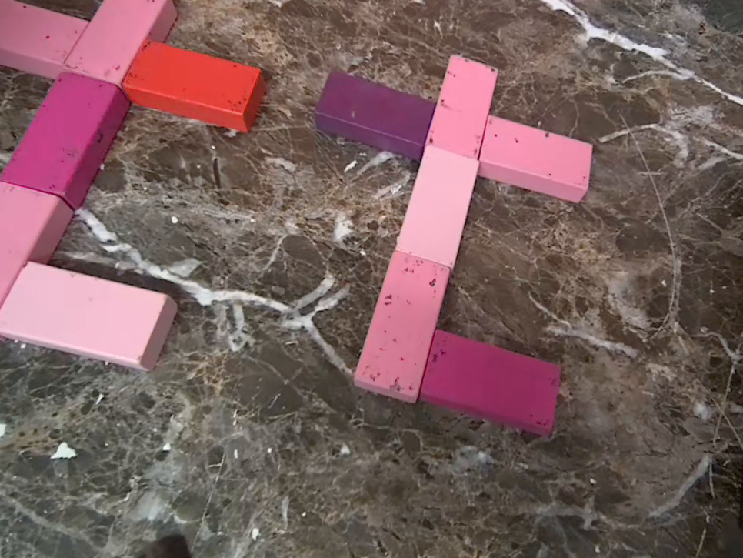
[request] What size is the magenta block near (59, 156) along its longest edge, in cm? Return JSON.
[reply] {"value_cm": 5.8}
